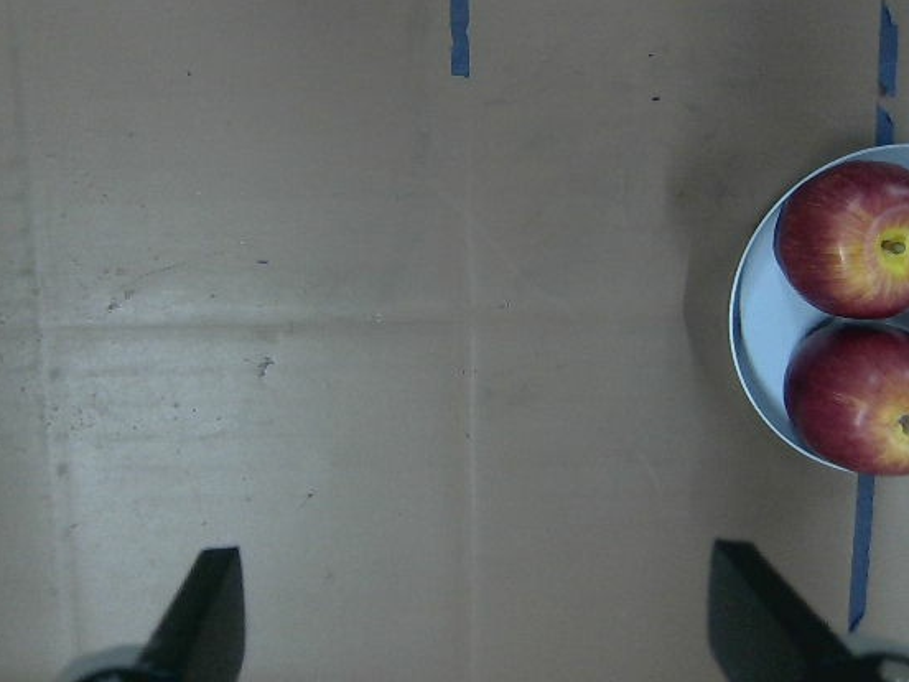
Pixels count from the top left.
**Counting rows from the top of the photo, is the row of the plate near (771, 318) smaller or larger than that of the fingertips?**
Smaller

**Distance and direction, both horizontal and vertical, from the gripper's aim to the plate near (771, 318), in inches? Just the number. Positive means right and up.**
7.3, 0.4

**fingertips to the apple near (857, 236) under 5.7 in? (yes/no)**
No

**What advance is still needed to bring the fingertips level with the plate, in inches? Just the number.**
10.7

